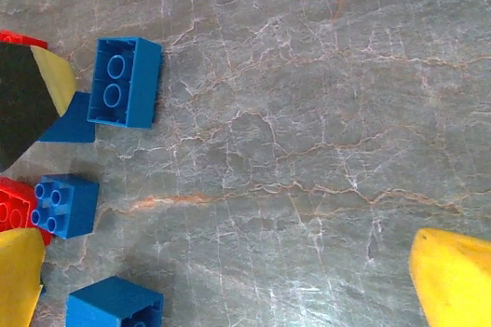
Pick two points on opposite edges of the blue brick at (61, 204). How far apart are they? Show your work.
Physical size ≈ 3.7 cm
Edges: (38, 201), (95, 210)
Size in the image = sqrt((95 - 38)^2 + (210 - 201)^2) = 58 px
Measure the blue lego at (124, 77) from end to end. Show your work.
Physical size ≈ 4.8 cm
Edges: (119, 126), (130, 37)
Size in the image = sqrt((130 - 119)^2 + (126 - 37)^2) = 90 px
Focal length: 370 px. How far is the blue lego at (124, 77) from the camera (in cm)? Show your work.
Depth = focal length * physical size / size in the image = 370 * 4.8 / 90 = 19.7 cm
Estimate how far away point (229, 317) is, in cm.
17.6
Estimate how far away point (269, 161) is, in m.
0.173
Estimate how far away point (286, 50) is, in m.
0.174
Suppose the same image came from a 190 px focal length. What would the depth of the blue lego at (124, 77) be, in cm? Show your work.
Depth = focal length * physical size / size in the image = 190 * 4.8 / 90 = 10.1 cm
